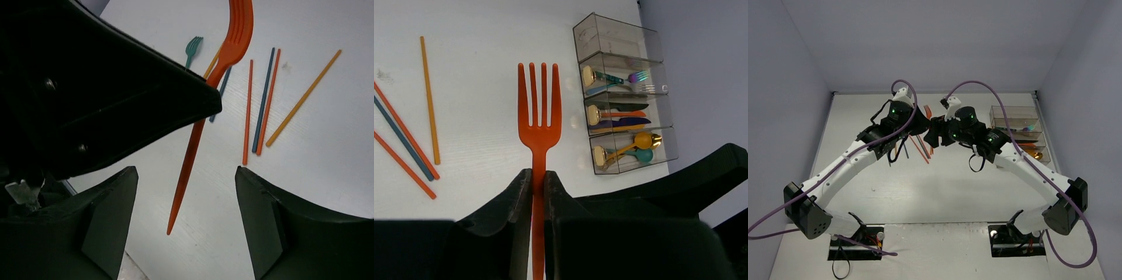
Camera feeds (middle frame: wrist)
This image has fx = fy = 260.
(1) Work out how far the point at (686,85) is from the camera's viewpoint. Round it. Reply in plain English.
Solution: Along the camera's viewing axis, the point at (686,85) is 69 centimetres out.
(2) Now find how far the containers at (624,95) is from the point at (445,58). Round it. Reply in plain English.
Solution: A string stretched from the point at (445,58) to the containers at (624,95) would measure 38 centimetres.
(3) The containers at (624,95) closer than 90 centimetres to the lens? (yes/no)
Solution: Yes.
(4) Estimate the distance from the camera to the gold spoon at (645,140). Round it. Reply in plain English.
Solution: From the viewpoint of this photo, the gold spoon at (645,140) is 61 centimetres away.
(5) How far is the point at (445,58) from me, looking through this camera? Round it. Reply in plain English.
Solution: Relative to the camera, the point at (445,58) sits at a depth of 39 centimetres.
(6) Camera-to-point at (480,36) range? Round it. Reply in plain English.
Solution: In this image, the depth of the point at (480,36) is roughly 43 centimetres.
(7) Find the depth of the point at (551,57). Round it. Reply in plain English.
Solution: The camera is separated from the point at (551,57) by 51 centimetres.
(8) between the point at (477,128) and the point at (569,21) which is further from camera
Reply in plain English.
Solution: Between the point at (477,128) and the point at (569,21), the one lying at greater depth is the point at (569,21).
